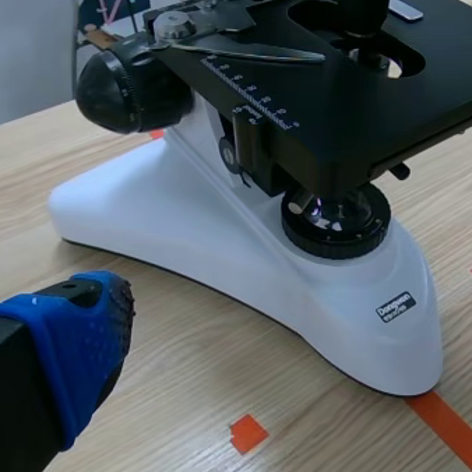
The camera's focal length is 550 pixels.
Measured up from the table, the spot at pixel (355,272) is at 7 centimeters.
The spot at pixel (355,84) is 19 centimeters above the table.
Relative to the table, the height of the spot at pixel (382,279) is 6 centimeters.
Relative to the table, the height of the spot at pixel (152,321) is 0 centimeters.
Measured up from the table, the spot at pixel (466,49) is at 19 centimeters.
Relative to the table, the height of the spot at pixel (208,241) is 5 centimeters.
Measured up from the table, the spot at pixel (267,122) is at 18 centimeters.
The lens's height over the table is 31 centimeters.
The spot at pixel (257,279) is 5 centimeters above the table.
